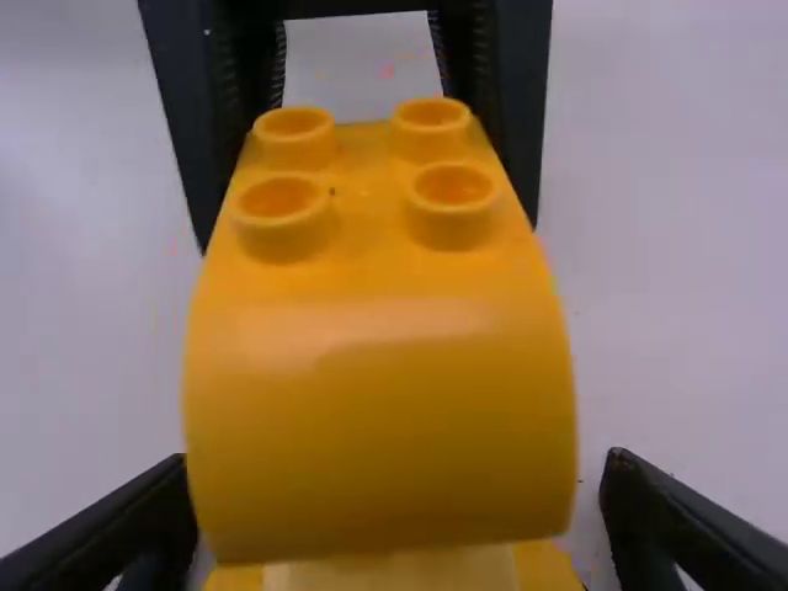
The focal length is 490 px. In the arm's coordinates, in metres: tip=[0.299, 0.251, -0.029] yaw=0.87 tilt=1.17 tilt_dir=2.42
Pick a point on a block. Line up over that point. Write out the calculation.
Block: at (382, 419)
Where the gripper would land: (399, 478)
Gap right in the picture ~ -0.003 m
Gap up in the picture ~ -0.017 m, after correcting for the viewing angle (in raw pixels, the point is above the landing spot)
Picture right, in the arm's axes = (cos(yaw), sin(yaw)) = (cos(0.87), sin(0.87)) = (0.645, 0.764)
Picture up, in the arm's axes = (-sin(yaw), cos(yaw)) = (-0.764, 0.645)
Move = gap right * picture right + gap up * picture up = -0.003 * (0.645, 0.764) + (-0.017) * (-0.764, 0.645) = (0.011, -0.013) m
Goal = tip + move = (0.299, 0.251) + (0.011, -0.013) = (0.310, 0.238) m
Distance to move = sqrt(0.011**2 + (-0.013)**2) = 0.017 m
Already lined up (within 0.02 m)? 0.017 < 0.02, so yes
